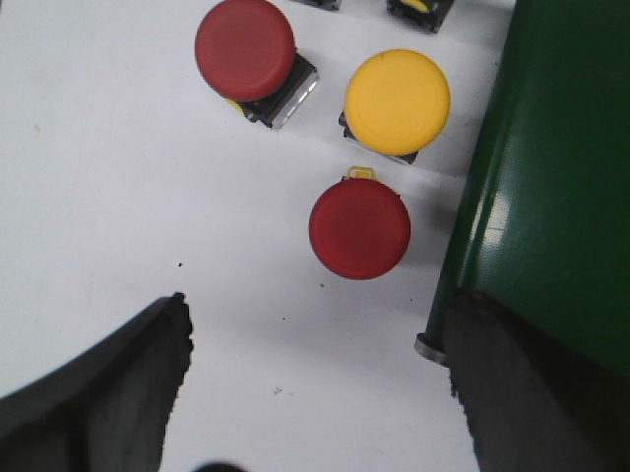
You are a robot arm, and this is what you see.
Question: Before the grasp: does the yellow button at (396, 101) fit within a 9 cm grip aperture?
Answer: Yes.

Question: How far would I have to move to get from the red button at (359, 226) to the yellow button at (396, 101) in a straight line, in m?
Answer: 0.048 m.

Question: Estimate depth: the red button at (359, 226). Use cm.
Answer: 18.0 cm.

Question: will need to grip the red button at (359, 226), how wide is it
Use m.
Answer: 0.038 m.

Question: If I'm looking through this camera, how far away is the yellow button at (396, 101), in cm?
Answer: 17.7 cm.

